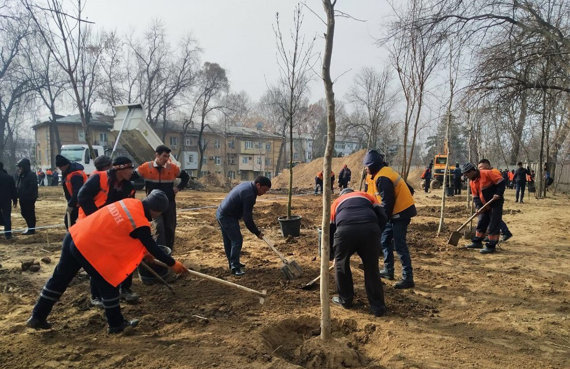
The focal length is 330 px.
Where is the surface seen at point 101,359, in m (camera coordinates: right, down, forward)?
(-1.51, 1.43, 2.75)

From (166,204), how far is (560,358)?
3.67 m

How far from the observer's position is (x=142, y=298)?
13.3ft

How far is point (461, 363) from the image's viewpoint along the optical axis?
271cm

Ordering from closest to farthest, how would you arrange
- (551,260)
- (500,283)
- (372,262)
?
(372,262) < (500,283) < (551,260)

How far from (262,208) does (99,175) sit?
26.7ft

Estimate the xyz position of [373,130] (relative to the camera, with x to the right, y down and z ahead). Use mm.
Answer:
(3551, -2182, 13500)

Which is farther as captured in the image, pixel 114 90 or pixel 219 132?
pixel 219 132

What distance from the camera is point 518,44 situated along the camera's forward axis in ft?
20.7

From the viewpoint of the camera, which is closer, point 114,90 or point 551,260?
point 551,260

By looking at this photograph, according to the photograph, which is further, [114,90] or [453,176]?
[114,90]

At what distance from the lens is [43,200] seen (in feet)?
50.2

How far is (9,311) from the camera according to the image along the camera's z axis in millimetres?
3732

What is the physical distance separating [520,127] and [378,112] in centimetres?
568

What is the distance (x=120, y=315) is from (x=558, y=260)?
22.4ft

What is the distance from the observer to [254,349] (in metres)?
2.84

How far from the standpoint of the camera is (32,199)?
7613 mm

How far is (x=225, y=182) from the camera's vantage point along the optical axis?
2853cm

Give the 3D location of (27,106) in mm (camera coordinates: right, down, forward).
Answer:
(-22197, -6723, 28906)

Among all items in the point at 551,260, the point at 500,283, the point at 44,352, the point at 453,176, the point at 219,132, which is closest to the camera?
the point at 44,352

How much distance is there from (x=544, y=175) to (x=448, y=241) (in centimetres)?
1592

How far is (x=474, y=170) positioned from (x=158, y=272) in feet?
19.2

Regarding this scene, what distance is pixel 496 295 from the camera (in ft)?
14.1
